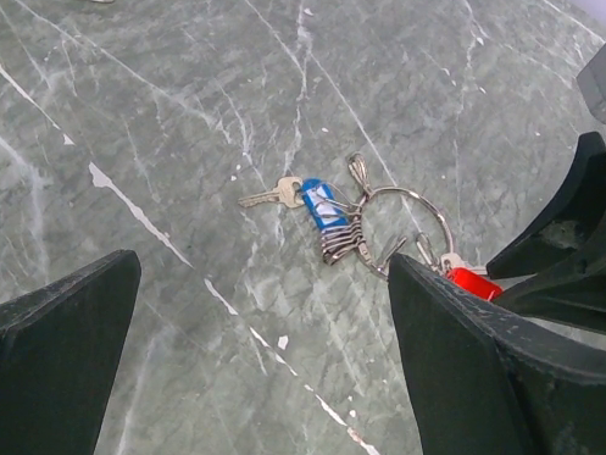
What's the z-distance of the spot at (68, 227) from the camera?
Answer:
~29.3 centimeters
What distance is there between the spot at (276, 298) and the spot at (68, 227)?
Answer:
~13.9 centimeters
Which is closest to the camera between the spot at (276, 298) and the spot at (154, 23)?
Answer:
The spot at (276, 298)
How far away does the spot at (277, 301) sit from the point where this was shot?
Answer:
~31.4 centimeters
